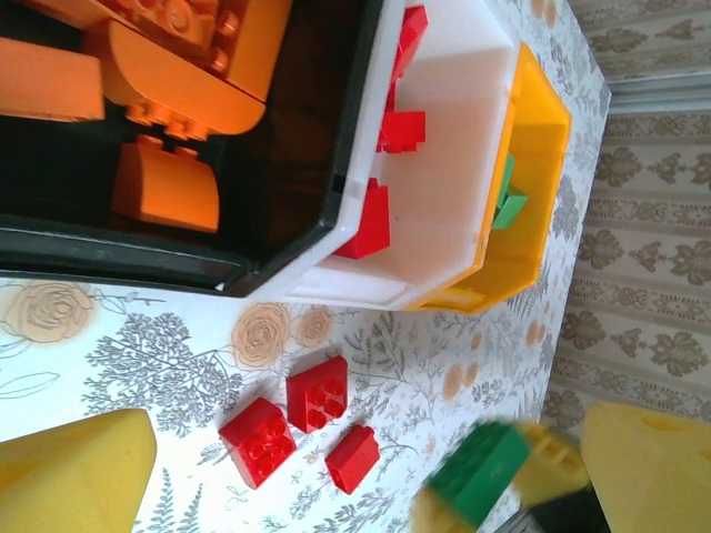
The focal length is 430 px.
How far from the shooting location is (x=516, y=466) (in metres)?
0.237

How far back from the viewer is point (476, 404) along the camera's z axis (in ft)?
1.649

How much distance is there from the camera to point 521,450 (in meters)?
0.245

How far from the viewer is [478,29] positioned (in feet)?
0.787

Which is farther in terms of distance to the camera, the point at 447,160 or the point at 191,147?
the point at 447,160

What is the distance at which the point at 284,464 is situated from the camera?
283 millimetres

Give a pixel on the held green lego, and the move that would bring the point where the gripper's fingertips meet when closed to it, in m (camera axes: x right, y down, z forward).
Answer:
(479, 472), offset (0.061, 0.073, 0.131)

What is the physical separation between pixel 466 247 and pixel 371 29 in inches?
5.29

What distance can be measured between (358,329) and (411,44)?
188 millimetres

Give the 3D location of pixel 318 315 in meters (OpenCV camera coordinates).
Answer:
(-0.027, 0.032, 0.282)

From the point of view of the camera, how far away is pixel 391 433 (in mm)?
374

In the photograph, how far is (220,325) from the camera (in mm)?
229

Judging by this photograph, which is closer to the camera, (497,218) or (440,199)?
(440,199)

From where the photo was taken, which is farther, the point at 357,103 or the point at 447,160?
the point at 447,160

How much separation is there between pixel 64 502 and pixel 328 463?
266 mm

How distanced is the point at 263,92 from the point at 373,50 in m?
0.050

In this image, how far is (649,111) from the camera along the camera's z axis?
0.698m

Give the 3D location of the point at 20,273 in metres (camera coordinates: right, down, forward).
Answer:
(-0.105, 0.002, 0.133)
